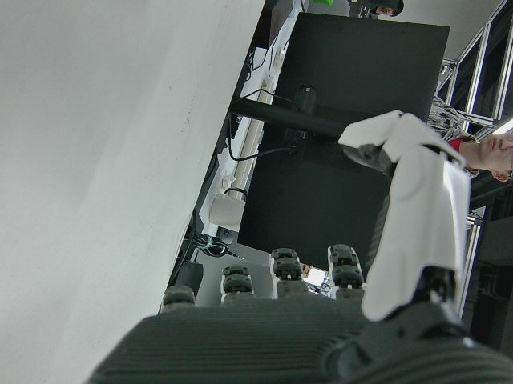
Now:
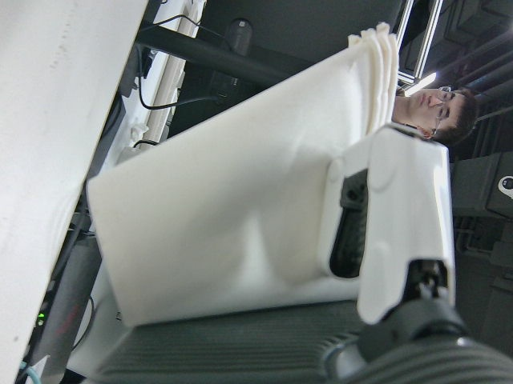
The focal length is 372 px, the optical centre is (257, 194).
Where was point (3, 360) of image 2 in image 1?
hidden
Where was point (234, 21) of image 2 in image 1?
[301, 88]
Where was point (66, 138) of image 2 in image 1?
[186, 177]
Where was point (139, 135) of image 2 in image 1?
[228, 184]
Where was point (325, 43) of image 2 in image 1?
[378, 98]
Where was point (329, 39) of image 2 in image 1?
[382, 94]
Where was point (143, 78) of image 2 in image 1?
[231, 138]
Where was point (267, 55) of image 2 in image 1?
[329, 112]
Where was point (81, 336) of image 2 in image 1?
hidden
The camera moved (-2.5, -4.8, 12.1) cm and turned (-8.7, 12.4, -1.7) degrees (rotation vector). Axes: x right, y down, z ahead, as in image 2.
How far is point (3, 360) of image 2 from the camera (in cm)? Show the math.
Match in image 1: hidden, so can't triangulate
Depth by eye ≈ 34.5 cm
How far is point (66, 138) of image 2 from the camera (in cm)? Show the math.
Match in image 1: (186, 177)
Lens distortion: small
Without the rotation = (186, 177) rotated by (8.7, -12.4, 1.7) degrees = (96, 113)
Parallax in x = 96 - 66 = 30 px
Pixels from centre = 96 - 257 = -161 px
Depth = (focal length × move right - pixels from centre × move ahead) / parallax = (372 × (-2.5) - (-161) × 12.1) / 30 = (-930 - (-1948.1)) / 30 = 1018.1 / 30 = 33.9 cm
